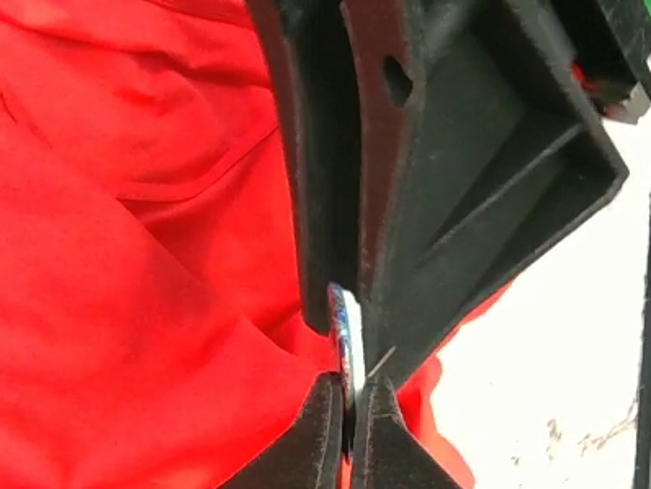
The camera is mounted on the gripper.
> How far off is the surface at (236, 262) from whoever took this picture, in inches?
Somewhere near 10.6 inches.
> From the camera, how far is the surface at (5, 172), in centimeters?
Close to 21.3 centimeters.
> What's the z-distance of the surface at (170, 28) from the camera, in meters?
It's roughly 0.278 meters from the lens.
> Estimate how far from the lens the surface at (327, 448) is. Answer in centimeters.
I'd estimate 9.7 centimeters.
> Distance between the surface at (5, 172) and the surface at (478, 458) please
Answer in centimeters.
Somewhere around 23.1 centimeters.
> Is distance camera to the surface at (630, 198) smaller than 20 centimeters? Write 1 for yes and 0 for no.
0
